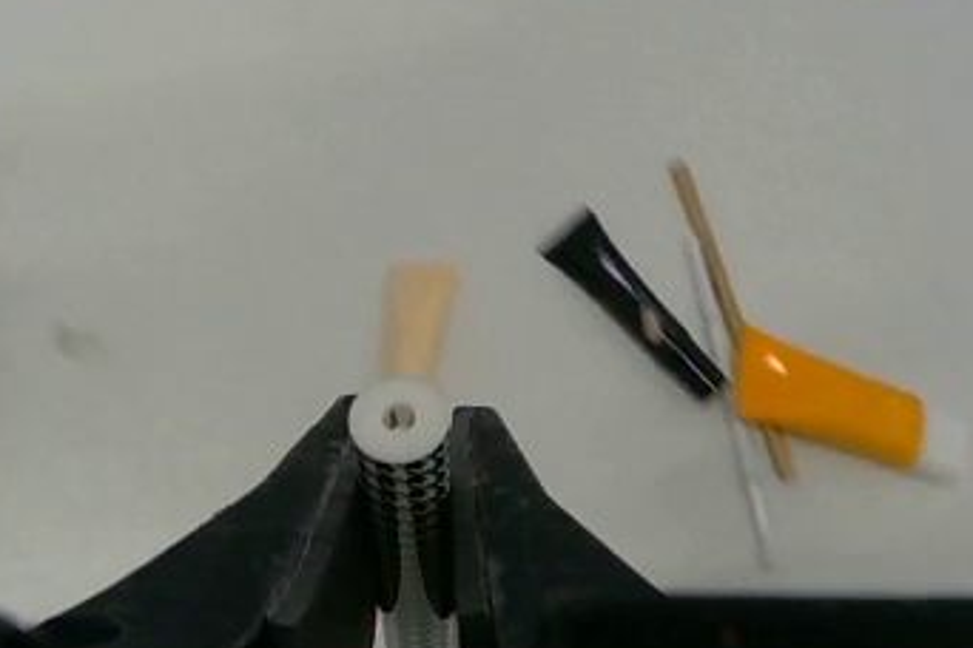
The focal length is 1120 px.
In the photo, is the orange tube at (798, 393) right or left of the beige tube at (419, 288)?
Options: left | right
right
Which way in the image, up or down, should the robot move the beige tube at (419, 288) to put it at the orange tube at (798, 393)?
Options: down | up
down
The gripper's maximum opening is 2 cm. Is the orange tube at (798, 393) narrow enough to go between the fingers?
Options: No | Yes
No
